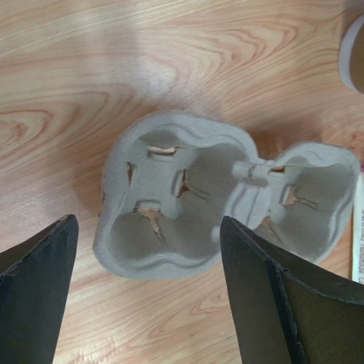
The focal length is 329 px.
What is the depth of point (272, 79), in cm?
24.5
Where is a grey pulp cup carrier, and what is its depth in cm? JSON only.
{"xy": [187, 197], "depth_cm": 24.1}
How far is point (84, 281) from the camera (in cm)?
24.3
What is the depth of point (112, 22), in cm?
18.8
